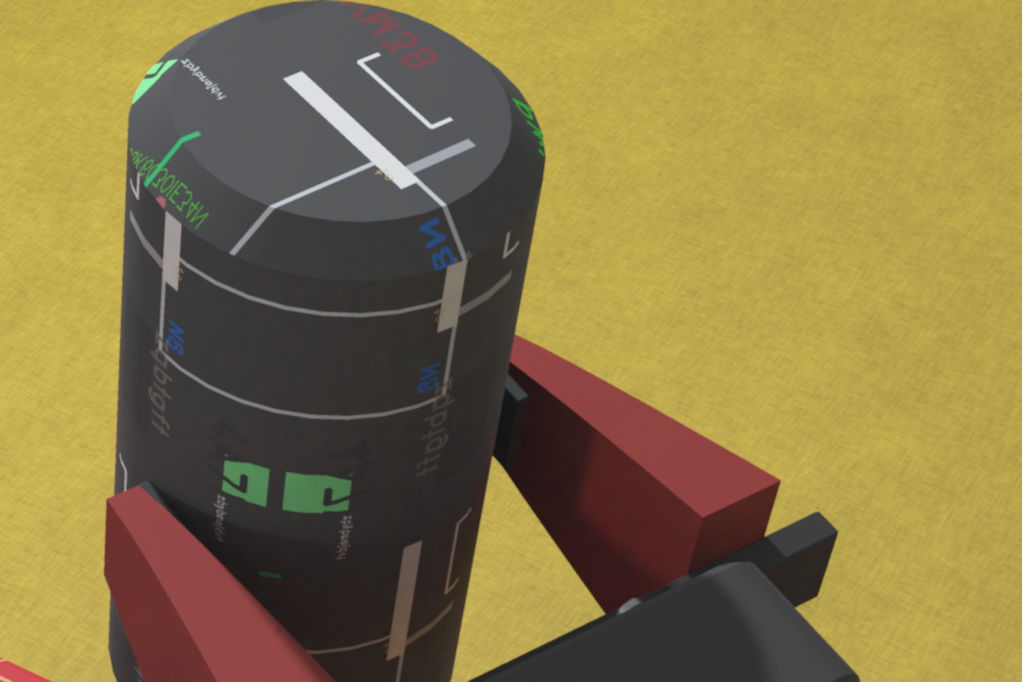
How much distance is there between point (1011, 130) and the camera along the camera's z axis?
85.48 inches

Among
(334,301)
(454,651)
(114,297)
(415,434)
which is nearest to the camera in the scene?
(334,301)

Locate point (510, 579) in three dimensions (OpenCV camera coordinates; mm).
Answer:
(0, 168, 1879)

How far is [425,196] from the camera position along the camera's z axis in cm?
38.9

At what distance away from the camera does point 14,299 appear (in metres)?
2.099

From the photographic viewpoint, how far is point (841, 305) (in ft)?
6.711

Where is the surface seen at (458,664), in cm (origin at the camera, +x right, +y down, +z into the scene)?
(-3.6, 22.2, 183.0)

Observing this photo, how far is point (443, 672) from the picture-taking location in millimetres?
475

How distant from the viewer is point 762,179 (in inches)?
84.55

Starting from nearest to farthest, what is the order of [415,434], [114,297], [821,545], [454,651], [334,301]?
[334,301] < [415,434] < [821,545] < [454,651] < [114,297]

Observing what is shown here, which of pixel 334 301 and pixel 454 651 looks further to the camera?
pixel 454 651

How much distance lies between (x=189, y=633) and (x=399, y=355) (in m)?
0.052

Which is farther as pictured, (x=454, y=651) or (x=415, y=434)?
(x=454, y=651)

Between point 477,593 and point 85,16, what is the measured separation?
74.3 centimetres

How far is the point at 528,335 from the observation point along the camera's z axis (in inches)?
80.40

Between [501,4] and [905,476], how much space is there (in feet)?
2.057

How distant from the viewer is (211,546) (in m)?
0.428

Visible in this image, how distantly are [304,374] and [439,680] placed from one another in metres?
0.097

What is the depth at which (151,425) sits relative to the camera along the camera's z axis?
0.421 m

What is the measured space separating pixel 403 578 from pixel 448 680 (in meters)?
0.051

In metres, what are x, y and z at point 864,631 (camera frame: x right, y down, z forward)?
(0.243, 0.199, 1.831)

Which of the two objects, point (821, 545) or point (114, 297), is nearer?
point (821, 545)

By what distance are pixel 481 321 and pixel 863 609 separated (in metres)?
1.473
